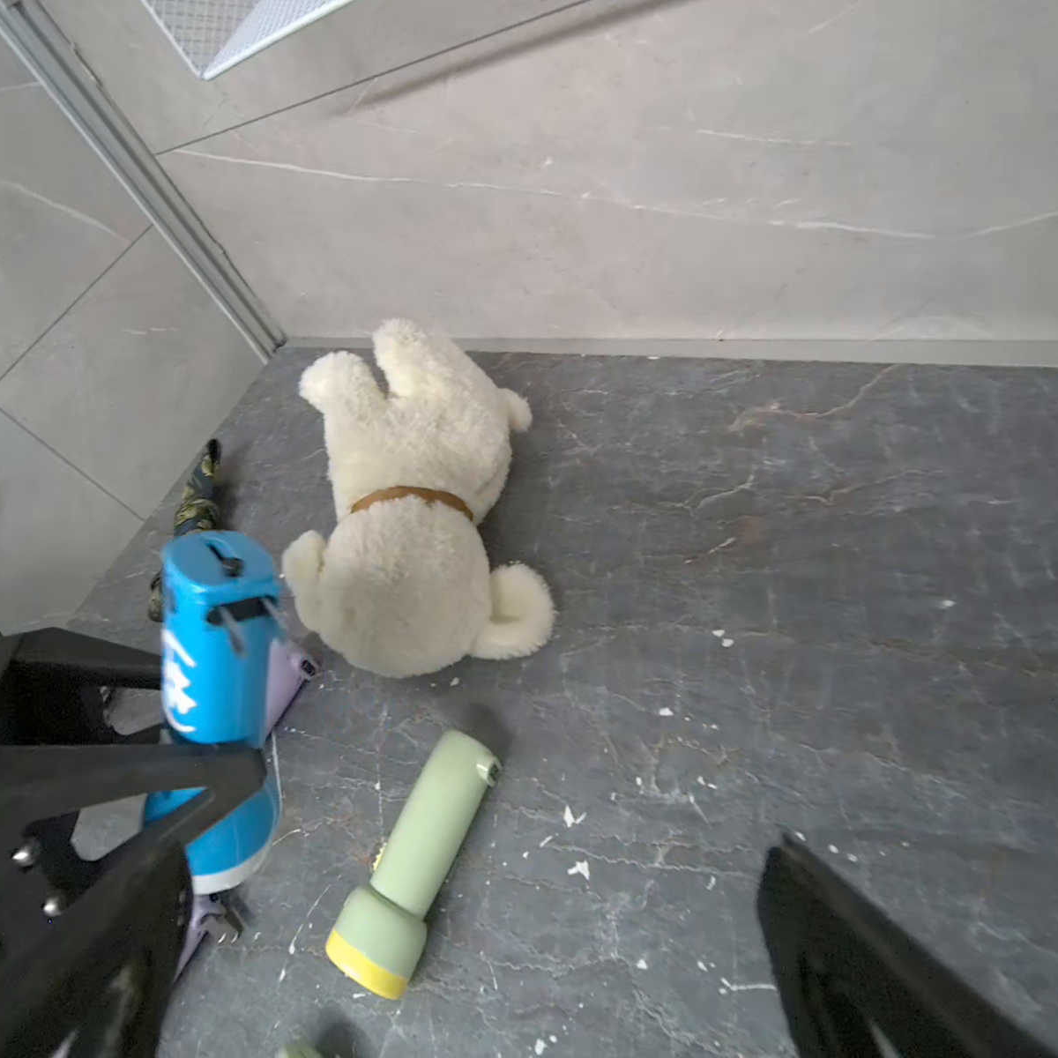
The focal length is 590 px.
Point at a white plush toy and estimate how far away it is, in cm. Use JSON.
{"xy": [403, 600], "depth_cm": 34.4}
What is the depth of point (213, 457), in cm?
63.3
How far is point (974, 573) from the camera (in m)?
0.303
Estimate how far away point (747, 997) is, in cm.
25.3
